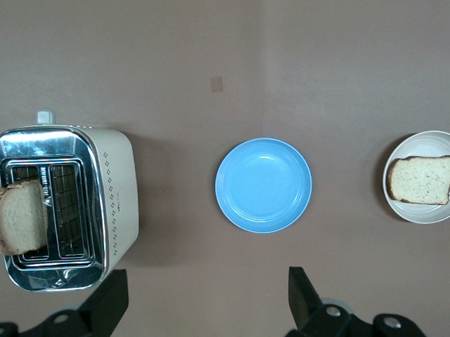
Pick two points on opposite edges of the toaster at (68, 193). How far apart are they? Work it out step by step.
Actual span ≈ 24.6 cm
Edges: (65, 126), (74, 289)
Apparent span = √((74 − 65)² + (289 − 126)²) = 163 px
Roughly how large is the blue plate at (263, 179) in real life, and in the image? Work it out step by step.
Actual span ≈ 19.9 cm
Edges: (215, 185), (311, 185)
Apparent span = 311 − 215 = 96 px
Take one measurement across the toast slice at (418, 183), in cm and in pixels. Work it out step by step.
Actual span ≈ 10.1 cm
Edges: (418, 156), (418, 203)
Apparent span = 203 − 156 = 47 px
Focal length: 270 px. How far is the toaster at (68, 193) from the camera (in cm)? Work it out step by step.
Depth = focal length × actual span ÷ apparent span = 270 × 24.6 ÷ 163 = 40.7 cm
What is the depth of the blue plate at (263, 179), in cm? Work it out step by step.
Depth = focal length × actual span ÷ apparent span = 270 × 19.9 ÷ 96 = 56.0 cm
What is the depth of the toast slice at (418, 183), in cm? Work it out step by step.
Depth = focal length × actual span ÷ apparent span = 270 × 10.1 ÷ 47 = 58.0 cm
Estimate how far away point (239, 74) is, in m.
0.549
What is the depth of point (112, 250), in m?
0.428
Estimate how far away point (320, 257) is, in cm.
60.4
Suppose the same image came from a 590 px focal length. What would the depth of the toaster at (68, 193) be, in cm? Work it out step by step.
Depth = focal length × actual span ÷ apparent span = 590 × 24.6 ÷ 163 = 89.0 cm
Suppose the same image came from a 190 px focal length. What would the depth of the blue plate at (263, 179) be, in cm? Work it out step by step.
Depth = focal length × actual span ÷ apparent span = 190 × 19.9 ÷ 96 = 39.4 cm
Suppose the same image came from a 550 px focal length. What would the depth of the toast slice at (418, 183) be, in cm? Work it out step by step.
Depth = focal length × actual span ÷ apparent span = 550 × 10.1 ÷ 47 = 118.2 cm
